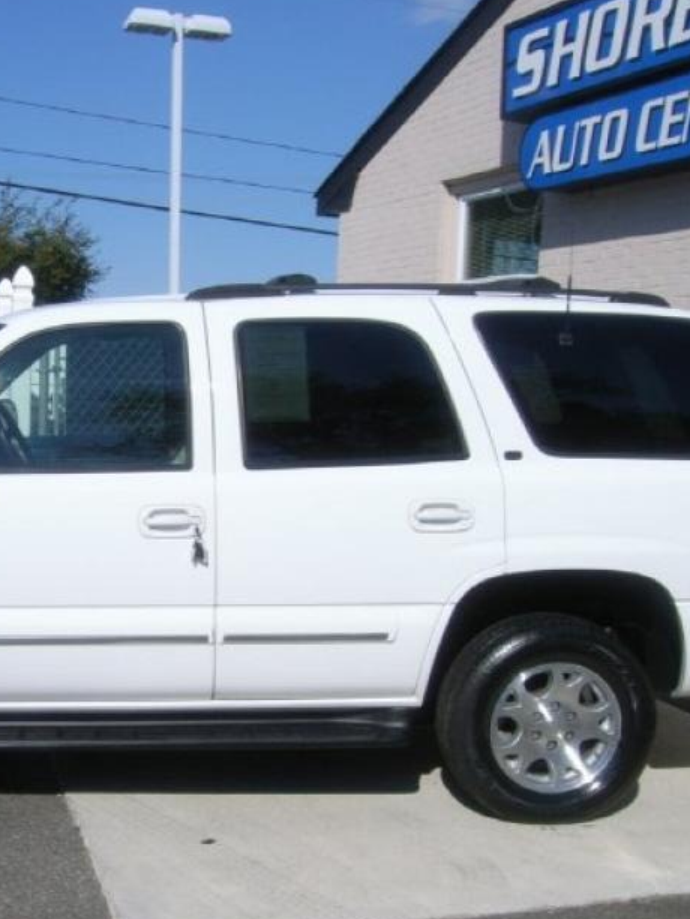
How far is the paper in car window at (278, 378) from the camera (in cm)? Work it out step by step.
Opposite edges: (274, 323), (274, 423)
Physical size ~ 37.1 cm
Size in the image = 423 - 323 = 100 px
Focal length ~ 1250 px
Distance = focal length * physical size / size in the image = 1250 * 37.1 / 100 = 463.8 cm
